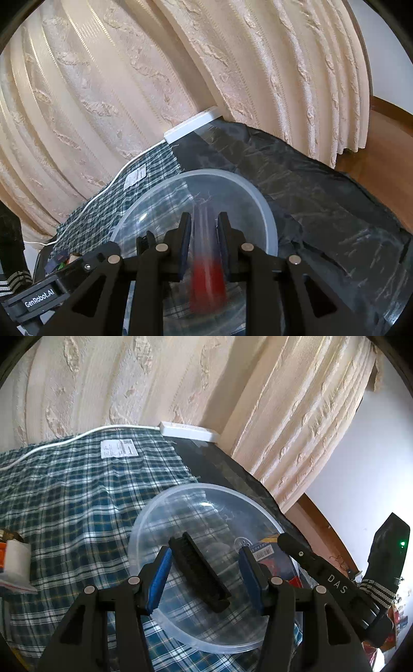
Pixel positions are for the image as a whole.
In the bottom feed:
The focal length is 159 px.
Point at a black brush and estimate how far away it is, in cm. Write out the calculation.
Location: (200, 570)
Endpoints: (186, 581), (210, 565)
Size in pixels = √((210 - 186)² + (581 - 565)²) = 29 px
Actual size ≈ 3.1 cm
Depth = focal length × actual size / size in pixels = 159 × 3.1 / 29 = 17.0 cm
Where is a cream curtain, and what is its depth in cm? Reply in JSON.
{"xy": [155, 380], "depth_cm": 26.6}
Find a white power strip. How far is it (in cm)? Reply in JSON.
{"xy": [189, 432], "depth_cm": 41.3}
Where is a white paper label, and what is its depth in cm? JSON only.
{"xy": [119, 448], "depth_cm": 28.4}
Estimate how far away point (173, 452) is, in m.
0.34
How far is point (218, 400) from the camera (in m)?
0.39
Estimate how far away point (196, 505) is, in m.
0.25
